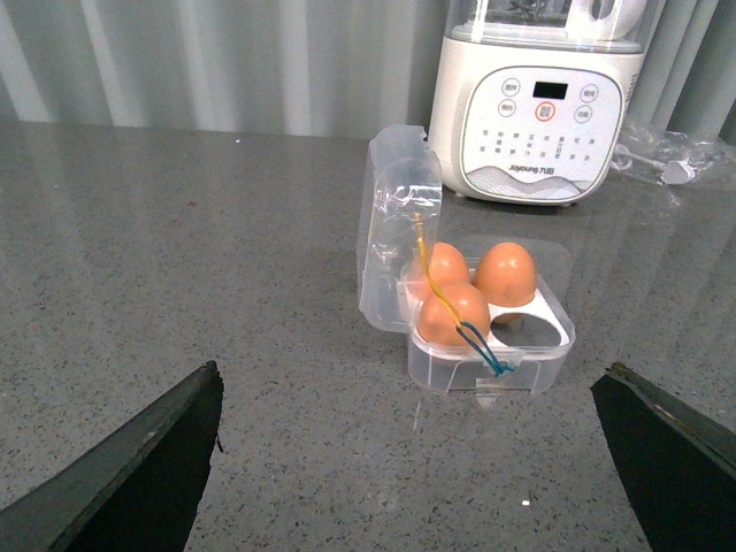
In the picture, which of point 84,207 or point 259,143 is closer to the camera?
point 84,207

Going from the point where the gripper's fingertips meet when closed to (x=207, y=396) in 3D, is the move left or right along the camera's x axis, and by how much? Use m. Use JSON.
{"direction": "left", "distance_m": 0.041}

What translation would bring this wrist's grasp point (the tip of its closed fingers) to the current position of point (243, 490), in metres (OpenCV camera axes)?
(-0.069, 0.079, 0.119)

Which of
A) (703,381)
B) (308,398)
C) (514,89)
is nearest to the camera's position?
(308,398)

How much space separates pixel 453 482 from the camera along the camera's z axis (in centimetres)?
23.0

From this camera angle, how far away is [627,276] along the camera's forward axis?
41.9cm

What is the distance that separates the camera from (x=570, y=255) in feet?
1.473

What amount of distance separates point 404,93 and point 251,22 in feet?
0.811

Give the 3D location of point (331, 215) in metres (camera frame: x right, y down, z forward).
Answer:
(-0.039, -0.073, 0.498)

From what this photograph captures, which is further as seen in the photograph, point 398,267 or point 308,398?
point 308,398

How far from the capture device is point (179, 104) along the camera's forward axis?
0.727 meters

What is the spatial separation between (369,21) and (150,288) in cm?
51.9

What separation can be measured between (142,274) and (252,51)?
0.457 metres

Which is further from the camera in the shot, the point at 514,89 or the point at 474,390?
the point at 514,89

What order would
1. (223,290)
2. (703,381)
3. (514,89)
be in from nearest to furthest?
1. (703,381)
2. (223,290)
3. (514,89)

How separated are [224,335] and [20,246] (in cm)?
24.6

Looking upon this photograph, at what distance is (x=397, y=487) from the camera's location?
226 mm

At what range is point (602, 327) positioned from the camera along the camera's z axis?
350 mm

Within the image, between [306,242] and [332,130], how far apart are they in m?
0.371

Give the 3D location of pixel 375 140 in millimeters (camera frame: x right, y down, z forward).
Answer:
(5, -80, 257)

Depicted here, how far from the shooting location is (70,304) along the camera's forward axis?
1.118 ft

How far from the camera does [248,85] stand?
711 millimetres

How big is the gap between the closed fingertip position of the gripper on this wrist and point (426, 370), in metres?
0.178

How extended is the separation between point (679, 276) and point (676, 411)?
415 millimetres

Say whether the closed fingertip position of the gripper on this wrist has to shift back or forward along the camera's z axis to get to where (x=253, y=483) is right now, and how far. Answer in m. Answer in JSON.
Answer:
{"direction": "forward", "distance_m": 0.123}

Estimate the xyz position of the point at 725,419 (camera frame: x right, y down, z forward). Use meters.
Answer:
(0.216, 0.082, 0.275)

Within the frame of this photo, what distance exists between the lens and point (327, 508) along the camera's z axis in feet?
0.704
